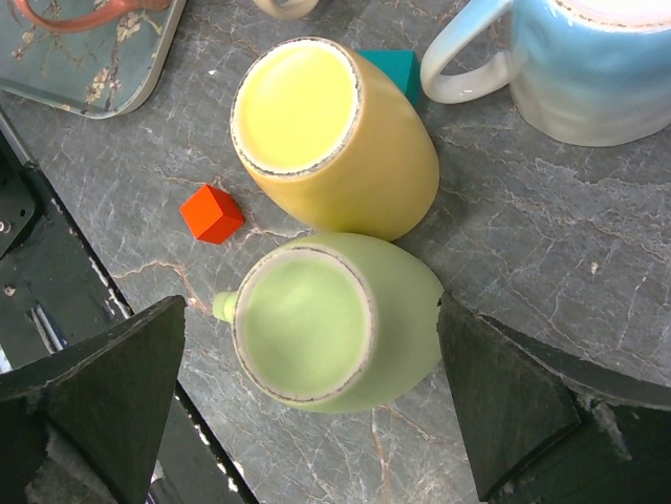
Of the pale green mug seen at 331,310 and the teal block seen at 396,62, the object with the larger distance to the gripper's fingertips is the teal block.
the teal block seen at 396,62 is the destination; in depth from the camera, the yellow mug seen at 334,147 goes farther
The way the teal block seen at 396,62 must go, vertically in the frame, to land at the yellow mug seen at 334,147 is down.
